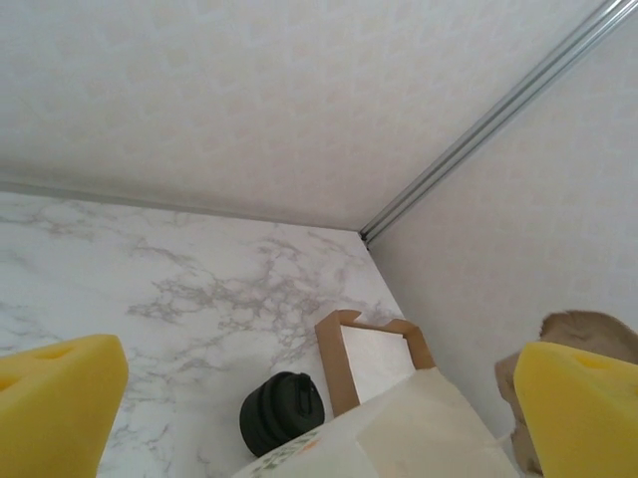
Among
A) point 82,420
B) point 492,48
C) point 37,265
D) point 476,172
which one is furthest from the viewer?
point 476,172

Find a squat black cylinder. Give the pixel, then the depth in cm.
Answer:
(282, 413), 42.4 cm

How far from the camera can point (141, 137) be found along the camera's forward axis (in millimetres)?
500

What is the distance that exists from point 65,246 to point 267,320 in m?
0.28

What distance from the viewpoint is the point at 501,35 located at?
603 millimetres

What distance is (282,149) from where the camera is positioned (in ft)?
2.04

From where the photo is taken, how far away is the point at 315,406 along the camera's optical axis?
0.46m

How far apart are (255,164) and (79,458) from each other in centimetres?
57.5

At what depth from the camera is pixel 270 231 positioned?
72.4 cm

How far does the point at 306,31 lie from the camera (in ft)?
1.52

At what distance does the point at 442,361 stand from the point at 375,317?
207mm

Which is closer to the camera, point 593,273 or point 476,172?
point 593,273

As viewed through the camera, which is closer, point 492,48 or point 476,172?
point 492,48

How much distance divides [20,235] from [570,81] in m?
0.88

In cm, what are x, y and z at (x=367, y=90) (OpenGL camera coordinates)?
(7.5, 22.2, -58.6)

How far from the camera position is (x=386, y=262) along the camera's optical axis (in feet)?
3.14

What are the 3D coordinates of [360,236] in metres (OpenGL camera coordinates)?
(0.101, 0.002, -0.928)

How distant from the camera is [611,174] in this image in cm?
64.6
